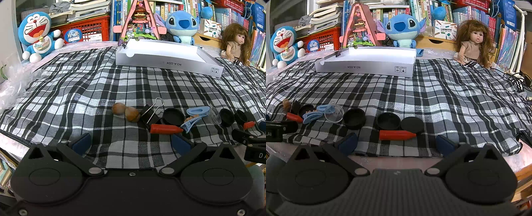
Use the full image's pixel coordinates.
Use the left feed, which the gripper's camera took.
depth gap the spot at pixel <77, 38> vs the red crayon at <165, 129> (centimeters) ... 37.3
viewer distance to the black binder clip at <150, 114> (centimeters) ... 17.5
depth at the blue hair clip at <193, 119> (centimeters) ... 15.7
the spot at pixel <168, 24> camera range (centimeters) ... 42.8
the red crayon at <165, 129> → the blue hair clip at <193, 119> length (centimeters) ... 4.6
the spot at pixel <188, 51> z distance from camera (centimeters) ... 44.2
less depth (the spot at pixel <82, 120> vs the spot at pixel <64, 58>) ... spot at pixel <82, 120>
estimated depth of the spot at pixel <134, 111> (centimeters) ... 16.6
